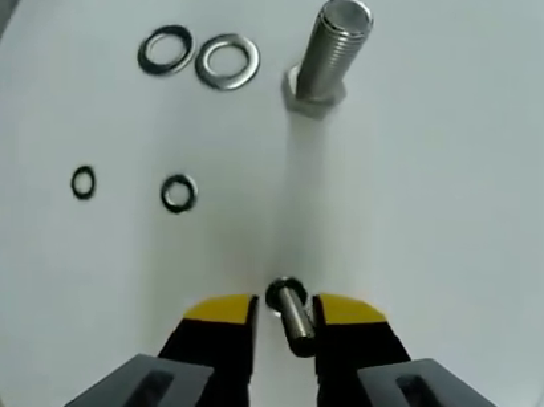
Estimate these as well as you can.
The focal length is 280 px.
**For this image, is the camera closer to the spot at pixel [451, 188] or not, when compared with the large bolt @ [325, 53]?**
No.

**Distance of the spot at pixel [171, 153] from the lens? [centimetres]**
About 13.4cm.

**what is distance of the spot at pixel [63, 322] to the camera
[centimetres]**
About 12.6cm.

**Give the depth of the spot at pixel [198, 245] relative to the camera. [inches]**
About 5.2in.

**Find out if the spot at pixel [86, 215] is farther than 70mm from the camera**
Yes.

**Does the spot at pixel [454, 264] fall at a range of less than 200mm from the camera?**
Yes.

